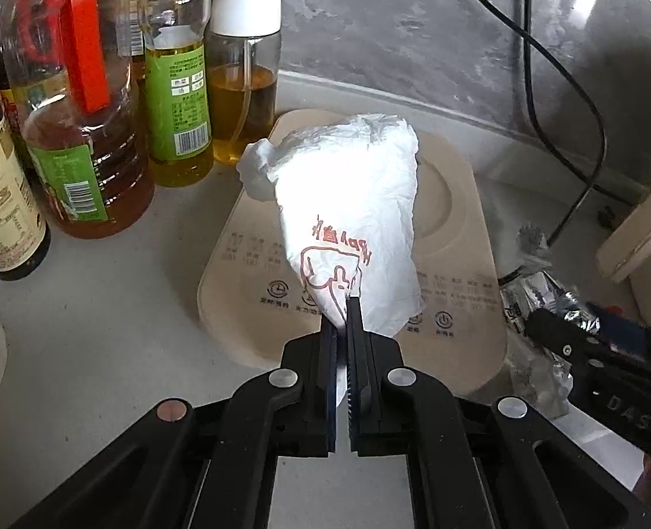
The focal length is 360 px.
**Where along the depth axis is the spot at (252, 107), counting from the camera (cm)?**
24.5 cm

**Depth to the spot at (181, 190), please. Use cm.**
24.9 cm

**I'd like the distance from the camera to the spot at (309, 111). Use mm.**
288 mm

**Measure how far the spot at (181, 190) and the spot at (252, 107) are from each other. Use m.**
0.083 m

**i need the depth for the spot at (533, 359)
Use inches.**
6.8 in

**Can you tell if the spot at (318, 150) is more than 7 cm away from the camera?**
yes

